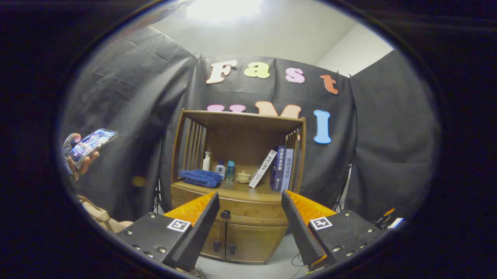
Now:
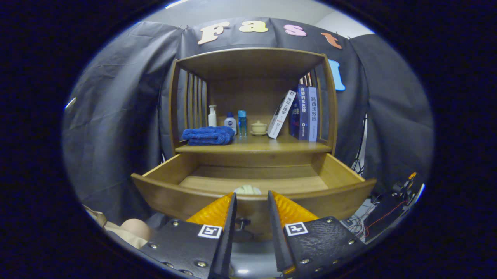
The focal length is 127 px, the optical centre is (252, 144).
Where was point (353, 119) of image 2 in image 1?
[335, 169]
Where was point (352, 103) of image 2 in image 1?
[334, 154]
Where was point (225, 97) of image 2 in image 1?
[220, 144]
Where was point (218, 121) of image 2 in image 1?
[211, 166]
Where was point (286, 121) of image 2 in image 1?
[266, 174]
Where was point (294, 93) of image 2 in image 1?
[275, 153]
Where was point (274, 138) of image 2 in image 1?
[253, 187]
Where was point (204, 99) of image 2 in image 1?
[202, 143]
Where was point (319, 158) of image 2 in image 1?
hidden
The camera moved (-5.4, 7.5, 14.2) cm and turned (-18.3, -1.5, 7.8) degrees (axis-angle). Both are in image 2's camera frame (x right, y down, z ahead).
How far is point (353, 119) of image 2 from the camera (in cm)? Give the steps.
Same point in image 1: (335, 169)
Lens distortion: too large to triangulate
Depth ≈ 70.8 cm
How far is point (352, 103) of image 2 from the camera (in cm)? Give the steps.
Same point in image 1: (334, 154)
Lens distortion: too large to triangulate
Depth ≈ 66.7 cm
